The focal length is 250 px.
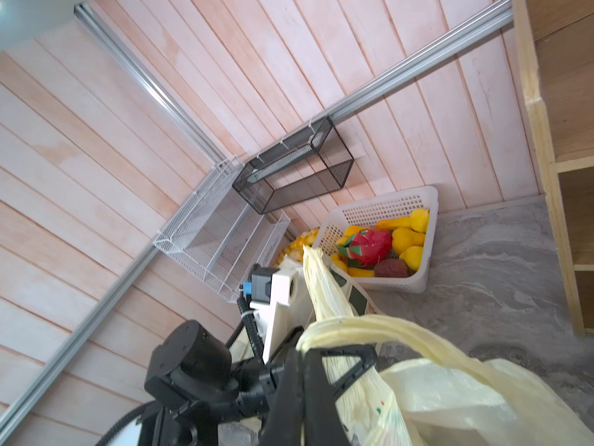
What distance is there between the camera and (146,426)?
11.19 inches

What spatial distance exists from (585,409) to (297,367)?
1.616 ft

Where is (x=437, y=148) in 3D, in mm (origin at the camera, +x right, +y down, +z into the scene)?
(335, -166, 586)

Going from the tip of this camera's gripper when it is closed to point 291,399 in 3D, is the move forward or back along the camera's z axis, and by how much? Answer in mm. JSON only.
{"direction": "back", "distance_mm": 27}

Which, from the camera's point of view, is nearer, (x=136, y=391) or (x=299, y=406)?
(x=299, y=406)

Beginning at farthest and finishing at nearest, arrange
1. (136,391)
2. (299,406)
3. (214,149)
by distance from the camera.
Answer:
(214,149) > (136,391) > (299,406)

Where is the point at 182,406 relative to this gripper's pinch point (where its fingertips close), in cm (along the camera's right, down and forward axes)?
(-11.9, 13.1, 17.0)

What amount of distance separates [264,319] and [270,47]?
0.571 meters

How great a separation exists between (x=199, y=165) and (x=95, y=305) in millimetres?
469

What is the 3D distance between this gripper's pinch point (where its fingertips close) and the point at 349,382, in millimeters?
191

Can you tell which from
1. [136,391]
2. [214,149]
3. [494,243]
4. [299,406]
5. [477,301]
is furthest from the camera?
[214,149]

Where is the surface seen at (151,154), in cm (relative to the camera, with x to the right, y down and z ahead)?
(-43.9, -19.4, 75.3)

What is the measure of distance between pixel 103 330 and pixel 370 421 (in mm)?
662

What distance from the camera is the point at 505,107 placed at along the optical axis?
479 millimetres

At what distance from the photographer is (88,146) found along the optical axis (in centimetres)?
65.2

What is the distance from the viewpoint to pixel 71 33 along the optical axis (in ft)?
2.172

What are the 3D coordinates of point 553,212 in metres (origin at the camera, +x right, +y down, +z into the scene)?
(0.261, -0.010, 0.251)

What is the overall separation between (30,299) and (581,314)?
988 mm

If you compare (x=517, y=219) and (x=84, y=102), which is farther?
(x=84, y=102)

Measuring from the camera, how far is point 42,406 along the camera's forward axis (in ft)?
1.748

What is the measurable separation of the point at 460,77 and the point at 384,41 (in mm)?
162

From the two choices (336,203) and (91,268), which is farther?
(336,203)

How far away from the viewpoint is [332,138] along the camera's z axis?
67.6 cm

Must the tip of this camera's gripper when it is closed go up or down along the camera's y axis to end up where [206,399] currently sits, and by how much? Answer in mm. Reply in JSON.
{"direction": "down", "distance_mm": 123}

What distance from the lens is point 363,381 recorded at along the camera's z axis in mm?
259

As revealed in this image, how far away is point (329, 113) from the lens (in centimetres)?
58.3

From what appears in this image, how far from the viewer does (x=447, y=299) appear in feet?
1.723
